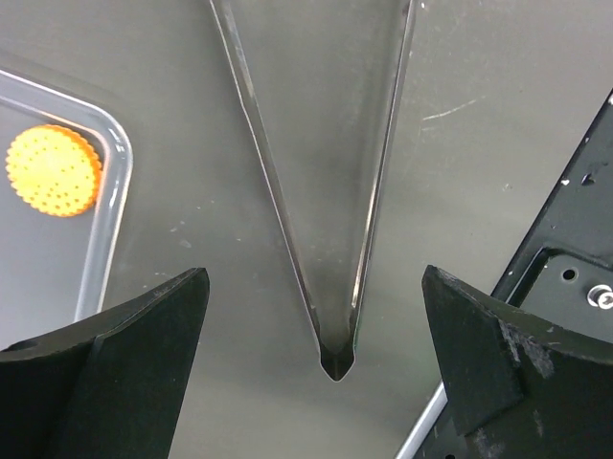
end effector approach distance the tray seen at (x=50, y=252): 0.05 m
the tray seen at (x=50, y=252) lateral displacement from the jaws: 0.16 m left
